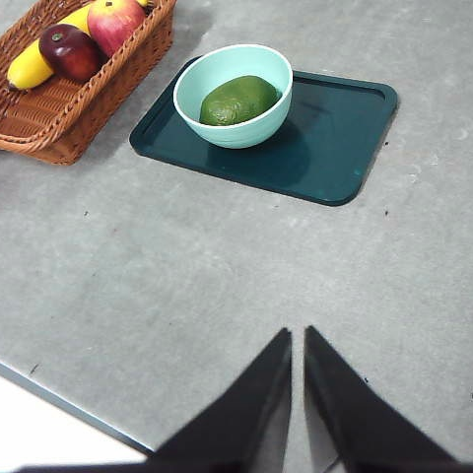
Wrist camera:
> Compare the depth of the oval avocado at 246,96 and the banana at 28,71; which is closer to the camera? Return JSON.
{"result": "oval avocado"}
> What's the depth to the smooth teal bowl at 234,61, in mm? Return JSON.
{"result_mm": 472}
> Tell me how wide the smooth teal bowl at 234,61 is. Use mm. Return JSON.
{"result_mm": 115}
